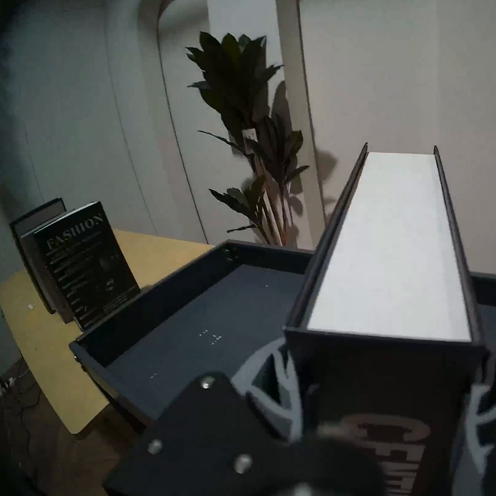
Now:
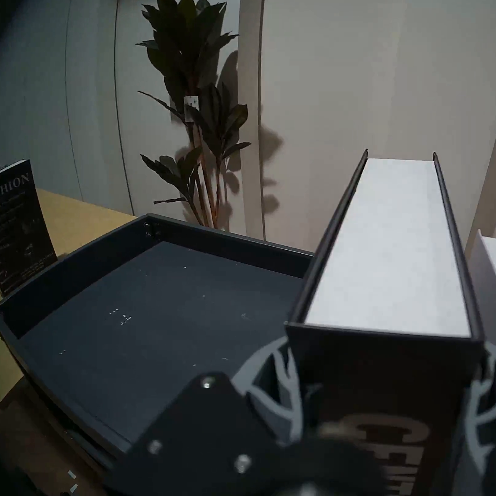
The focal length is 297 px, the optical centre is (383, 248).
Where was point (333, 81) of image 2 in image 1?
[378, 94]
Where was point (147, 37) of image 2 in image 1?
[197, 78]
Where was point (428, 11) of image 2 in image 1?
[462, 8]
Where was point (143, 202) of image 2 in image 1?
[216, 232]
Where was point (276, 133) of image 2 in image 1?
[330, 153]
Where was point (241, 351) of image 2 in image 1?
hidden
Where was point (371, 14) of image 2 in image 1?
[405, 22]
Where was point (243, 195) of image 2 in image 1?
[307, 216]
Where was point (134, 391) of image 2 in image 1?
hidden
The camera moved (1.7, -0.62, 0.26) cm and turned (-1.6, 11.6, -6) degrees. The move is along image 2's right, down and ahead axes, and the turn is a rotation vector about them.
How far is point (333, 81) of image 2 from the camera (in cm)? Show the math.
Same point in image 1: (378, 94)
Lens distortion: too large to triangulate
Depth ≈ 148.5 cm
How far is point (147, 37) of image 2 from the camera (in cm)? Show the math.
Same point in image 1: (197, 78)
Lens distortion: too large to triangulate
Depth ≈ 152.6 cm
